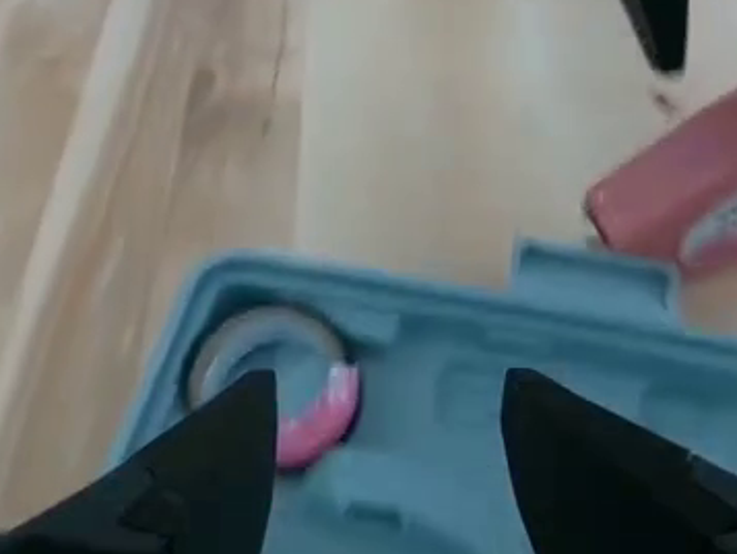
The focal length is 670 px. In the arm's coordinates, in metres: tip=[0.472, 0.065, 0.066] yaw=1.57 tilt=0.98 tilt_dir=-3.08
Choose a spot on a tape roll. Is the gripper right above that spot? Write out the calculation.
Tape roll: pixel (323, 422)
Spot straight below the gripper: (395, 495)
Gap right in the picture ≈ -0.016 m
Gap up in the picture ≈ 0.016 m
Picture right, in the arm's axes = (cos(yaw), sin(yaw)) = (cos(1.57), sin(1.57)) = (0.001, 1.000)
Picture up, in the arm's axes = (-sin(yaw), cos(yaw)) = (-1.000, 0.001)
Move = gap right · picture right + gap up · picture up = -0.016 · (0.001, 1.000) + 0.016 · (-1.000, 0.001) = (-0.016, -0.016) m
Target = tip + move = (0.472, 0.065) + (-0.016, -0.016) = (0.456, 0.049) m
Length of the move = √((-0.016)² + (-0.016)²) = 0.023 m
Lined up (within 0.02 m)? 0.023 ≥ 0.02, so no
